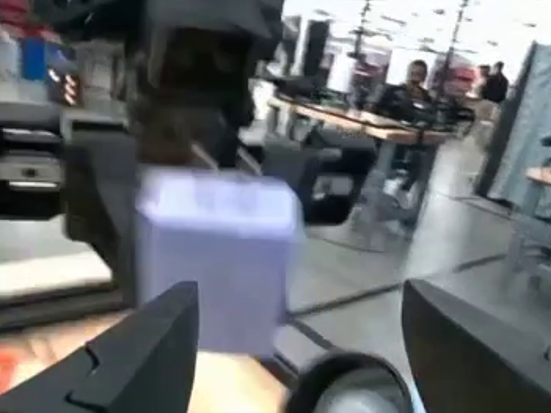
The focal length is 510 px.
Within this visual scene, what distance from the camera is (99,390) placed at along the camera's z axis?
2.38 inches

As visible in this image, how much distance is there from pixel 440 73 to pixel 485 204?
6.465ft

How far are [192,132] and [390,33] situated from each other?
4.40 metres

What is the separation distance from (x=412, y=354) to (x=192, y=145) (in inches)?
6.67

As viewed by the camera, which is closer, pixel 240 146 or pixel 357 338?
pixel 240 146

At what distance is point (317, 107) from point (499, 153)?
2.55 m

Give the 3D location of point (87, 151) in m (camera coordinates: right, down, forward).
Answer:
(-0.083, -0.024, 0.222)

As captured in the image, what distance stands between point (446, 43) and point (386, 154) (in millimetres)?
1311

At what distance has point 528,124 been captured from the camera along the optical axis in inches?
203.23

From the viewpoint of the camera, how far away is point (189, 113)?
242 millimetres

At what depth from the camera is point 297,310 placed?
101.91 inches

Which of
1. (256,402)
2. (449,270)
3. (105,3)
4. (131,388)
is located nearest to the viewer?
(131,388)

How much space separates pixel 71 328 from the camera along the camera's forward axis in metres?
0.64

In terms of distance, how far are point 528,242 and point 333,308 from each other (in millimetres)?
1308

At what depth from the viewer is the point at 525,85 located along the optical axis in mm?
5166

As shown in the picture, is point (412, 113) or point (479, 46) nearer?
point (412, 113)

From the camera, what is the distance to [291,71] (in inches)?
168.98

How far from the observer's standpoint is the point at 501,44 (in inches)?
212.16

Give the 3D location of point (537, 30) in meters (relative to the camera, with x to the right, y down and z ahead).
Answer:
(2.654, -1.781, 5.264)

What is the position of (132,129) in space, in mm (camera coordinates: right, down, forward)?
(-64, -34, 226)

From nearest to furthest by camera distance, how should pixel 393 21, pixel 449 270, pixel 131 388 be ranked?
1. pixel 131 388
2. pixel 449 270
3. pixel 393 21

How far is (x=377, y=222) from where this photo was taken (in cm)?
364.8

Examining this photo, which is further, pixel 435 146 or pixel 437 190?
pixel 437 190
